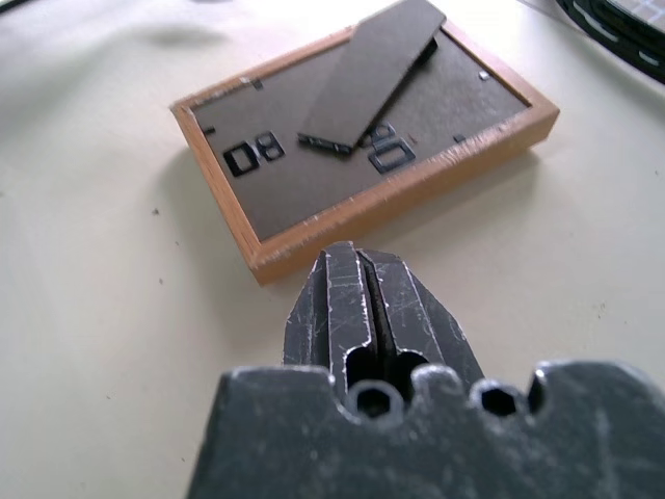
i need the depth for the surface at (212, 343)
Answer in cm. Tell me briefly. Somewhere near 18.0 centimeters.
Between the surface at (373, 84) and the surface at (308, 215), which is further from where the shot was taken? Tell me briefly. Farther: the surface at (373, 84)
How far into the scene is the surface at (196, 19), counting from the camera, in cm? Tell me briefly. The surface at (196, 19) sits about 31.2 centimeters away.
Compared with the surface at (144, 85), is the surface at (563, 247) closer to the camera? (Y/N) Y.
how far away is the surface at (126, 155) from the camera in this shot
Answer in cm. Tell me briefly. 24.5 centimeters or so.
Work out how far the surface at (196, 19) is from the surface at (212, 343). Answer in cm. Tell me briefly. Somewhere around 26.0 centimeters.
